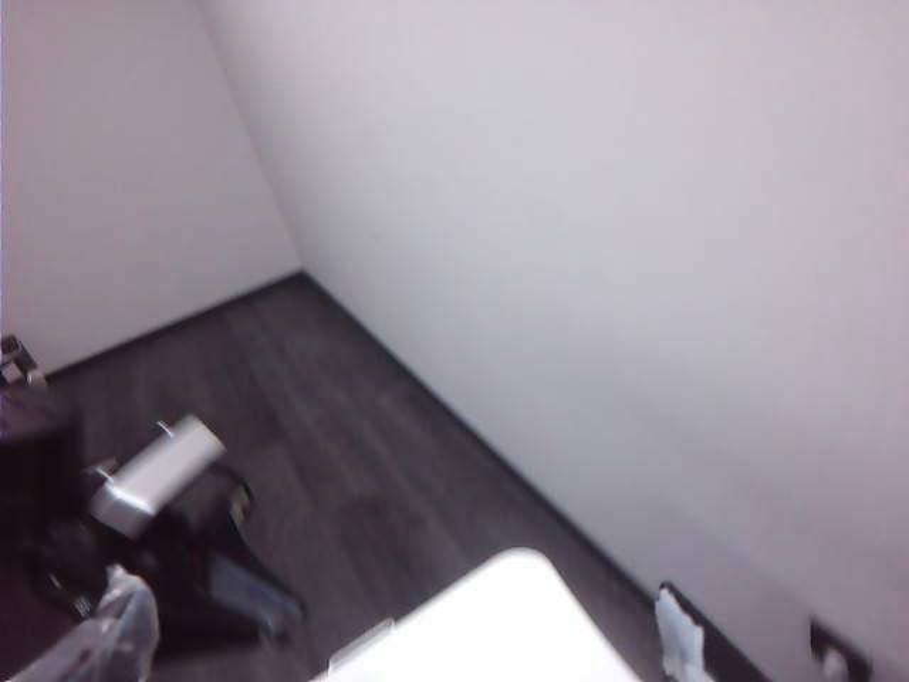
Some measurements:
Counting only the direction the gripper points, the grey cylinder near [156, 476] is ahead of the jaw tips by 0.177 metres.
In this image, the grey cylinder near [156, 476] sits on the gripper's left.
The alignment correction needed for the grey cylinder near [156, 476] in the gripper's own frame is 0.149 metres left and 0.148 metres down.
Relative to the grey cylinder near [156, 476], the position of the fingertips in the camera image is lower.
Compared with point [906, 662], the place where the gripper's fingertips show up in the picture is higher.
